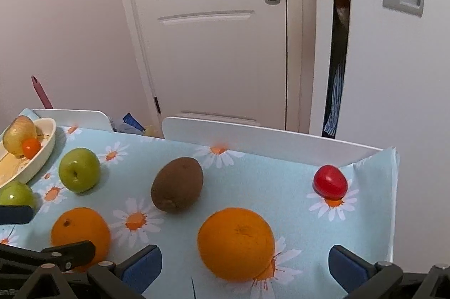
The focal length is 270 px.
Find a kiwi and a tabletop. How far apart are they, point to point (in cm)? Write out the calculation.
Kiwi: at (177, 184), depth: about 24.0 cm
Tabletop: at (297, 176), depth: about 27.8 cm
Gap across the image: about 11.7 cm
Depth gap = 27.8 - 24.0 = 3.8 cm
Straight-line distance = sqrt(gap across the image^2 + depth gap^2) = sqrt(11.7^2 + 3.8^2) = 12.3 cm
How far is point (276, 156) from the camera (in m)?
0.294
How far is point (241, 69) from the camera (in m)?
1.131
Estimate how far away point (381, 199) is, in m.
0.201
